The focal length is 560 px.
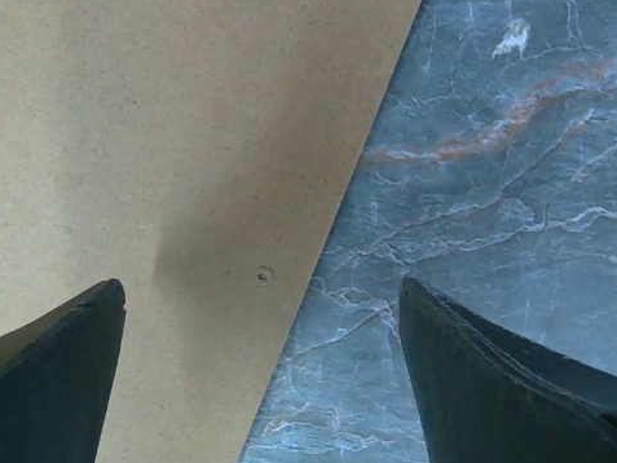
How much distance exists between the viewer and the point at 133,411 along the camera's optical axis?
184 millimetres

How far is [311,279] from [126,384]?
0.072 meters

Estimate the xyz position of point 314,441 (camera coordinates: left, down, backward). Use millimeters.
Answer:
(-2, 70, -186)

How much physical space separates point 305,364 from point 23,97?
11.7 cm

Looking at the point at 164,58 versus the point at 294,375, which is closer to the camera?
the point at 164,58

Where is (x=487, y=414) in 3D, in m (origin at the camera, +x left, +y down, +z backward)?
(-0.029, 0.030, -0.094)

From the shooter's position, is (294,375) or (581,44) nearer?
(581,44)

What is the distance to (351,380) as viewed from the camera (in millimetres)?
180

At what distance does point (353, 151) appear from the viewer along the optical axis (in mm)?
159

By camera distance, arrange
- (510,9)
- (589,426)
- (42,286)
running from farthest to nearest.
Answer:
1. (42,286)
2. (510,9)
3. (589,426)

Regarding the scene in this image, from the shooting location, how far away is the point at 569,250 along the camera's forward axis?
0.166 metres

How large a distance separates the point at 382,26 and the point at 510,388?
0.102m

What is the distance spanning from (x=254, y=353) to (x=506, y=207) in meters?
0.087

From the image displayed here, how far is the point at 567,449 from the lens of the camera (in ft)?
0.230

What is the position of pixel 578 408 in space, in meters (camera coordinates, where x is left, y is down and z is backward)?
(-0.032, 0.021, -0.069)

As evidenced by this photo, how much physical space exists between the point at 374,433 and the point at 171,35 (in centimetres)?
13.8

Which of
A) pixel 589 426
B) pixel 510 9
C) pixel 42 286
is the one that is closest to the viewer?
pixel 589 426

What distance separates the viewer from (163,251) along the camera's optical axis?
0.168m

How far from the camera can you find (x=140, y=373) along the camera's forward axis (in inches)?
7.07

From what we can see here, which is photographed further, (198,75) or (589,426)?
(198,75)

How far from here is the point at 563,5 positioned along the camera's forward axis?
14.8 centimetres

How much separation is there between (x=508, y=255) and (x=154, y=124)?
0.358 feet

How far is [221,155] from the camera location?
159mm
